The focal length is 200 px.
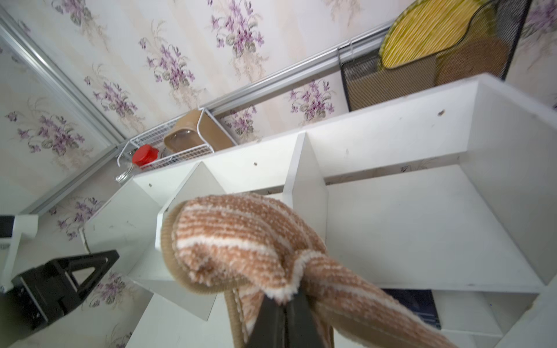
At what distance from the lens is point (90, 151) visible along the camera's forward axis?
1.957ft

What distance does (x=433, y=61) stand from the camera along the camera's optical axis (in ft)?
1.12

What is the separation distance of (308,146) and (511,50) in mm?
374

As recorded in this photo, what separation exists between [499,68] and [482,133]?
239 mm

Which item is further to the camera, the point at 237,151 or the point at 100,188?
the point at 100,188

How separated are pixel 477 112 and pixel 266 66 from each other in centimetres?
41.7

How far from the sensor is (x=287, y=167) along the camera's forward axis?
1.005 ft

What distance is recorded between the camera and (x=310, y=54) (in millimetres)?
457

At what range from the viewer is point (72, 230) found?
0.53 metres

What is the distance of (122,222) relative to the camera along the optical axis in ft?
1.19

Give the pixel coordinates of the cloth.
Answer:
(240,240)

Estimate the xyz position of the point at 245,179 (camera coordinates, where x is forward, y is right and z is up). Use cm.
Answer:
(33.3, -5.9, -0.9)

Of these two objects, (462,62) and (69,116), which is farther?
(69,116)

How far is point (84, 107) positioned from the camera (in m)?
0.59

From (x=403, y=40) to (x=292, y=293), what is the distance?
454mm

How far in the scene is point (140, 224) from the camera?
38.7cm

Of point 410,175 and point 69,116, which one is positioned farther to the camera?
point 69,116

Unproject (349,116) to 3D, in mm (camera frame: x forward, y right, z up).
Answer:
(250, 89, 68)
